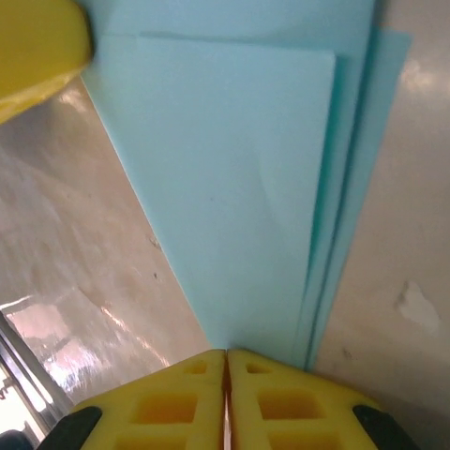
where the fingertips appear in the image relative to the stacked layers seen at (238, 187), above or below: Below.
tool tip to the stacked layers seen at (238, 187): 0.05 m.
